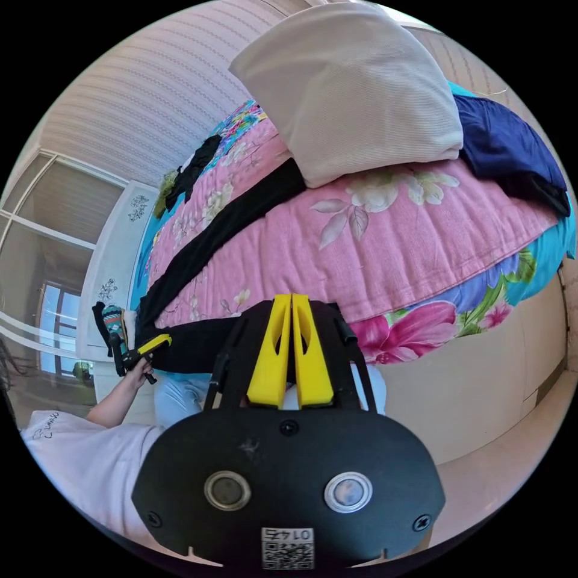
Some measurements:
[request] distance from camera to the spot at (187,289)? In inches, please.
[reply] about 18.3 in
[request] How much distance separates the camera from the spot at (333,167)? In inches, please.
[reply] about 8.1 in
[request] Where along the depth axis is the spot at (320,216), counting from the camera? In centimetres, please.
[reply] about 24.4 cm
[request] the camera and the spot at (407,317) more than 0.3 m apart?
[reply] no
